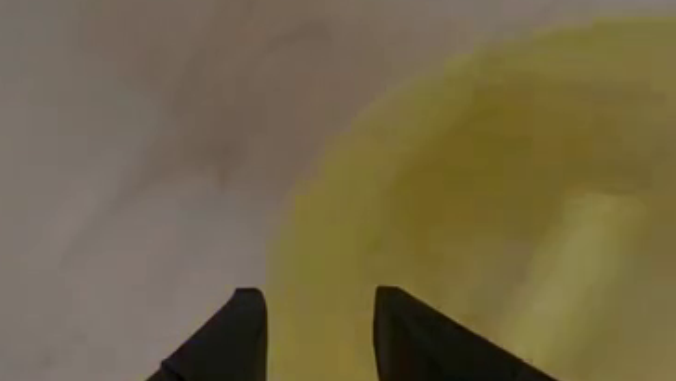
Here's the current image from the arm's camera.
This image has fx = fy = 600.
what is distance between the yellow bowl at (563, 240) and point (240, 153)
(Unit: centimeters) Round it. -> About 9 centimeters
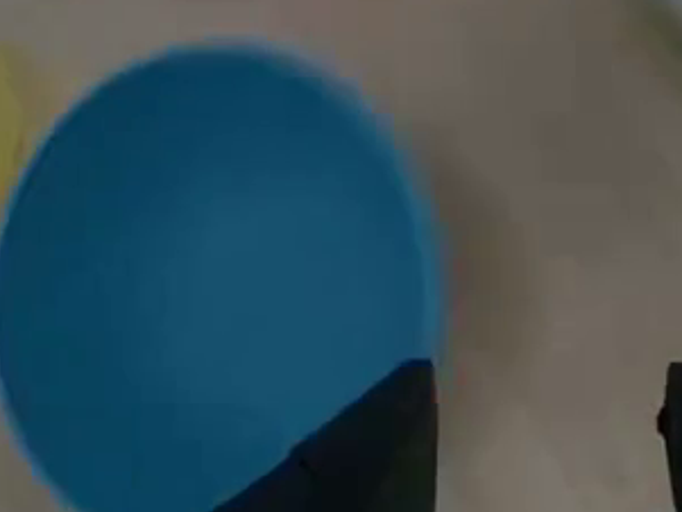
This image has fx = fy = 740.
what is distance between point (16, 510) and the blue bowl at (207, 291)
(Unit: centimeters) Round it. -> About 13 centimeters
